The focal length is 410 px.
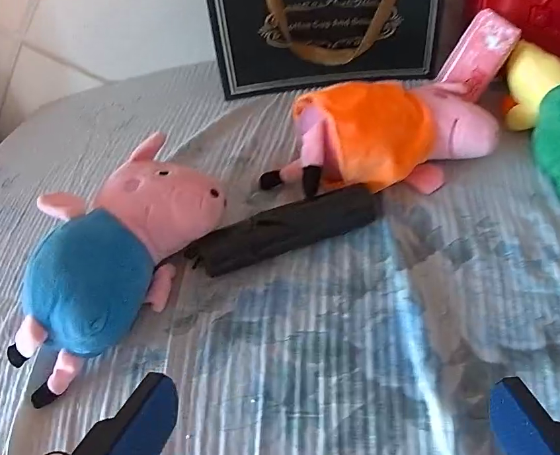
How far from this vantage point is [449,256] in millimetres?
310

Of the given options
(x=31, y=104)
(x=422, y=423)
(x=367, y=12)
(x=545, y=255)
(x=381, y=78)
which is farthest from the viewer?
(x=31, y=104)

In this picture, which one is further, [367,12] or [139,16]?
[139,16]

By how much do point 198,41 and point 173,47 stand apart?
4.0 centimetres

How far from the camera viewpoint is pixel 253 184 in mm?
386

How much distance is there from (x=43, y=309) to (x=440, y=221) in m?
0.320

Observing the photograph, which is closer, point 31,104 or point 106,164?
point 106,164

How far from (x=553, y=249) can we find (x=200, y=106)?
428 millimetres

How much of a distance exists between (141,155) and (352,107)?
175 millimetres

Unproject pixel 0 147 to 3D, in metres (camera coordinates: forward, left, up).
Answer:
(0.530, 0.448, 0.136)

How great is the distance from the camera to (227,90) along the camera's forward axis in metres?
0.478

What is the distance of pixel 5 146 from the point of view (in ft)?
1.733

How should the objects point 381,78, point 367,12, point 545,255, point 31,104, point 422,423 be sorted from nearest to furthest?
point 422,423
point 545,255
point 367,12
point 381,78
point 31,104

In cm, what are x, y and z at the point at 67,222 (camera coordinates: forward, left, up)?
(26.8, 15.6, 0.7)

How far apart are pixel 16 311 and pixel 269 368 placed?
256mm

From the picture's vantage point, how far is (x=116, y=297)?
25.9 cm

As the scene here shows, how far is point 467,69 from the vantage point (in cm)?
36.8

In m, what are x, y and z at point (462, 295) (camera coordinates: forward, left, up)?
(0.286, -0.139, -0.051)

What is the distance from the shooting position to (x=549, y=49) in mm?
393

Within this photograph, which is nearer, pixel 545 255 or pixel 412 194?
pixel 545 255

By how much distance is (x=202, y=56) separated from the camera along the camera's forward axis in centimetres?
57.4

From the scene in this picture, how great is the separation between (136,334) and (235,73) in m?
0.316

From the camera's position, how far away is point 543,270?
0.289m
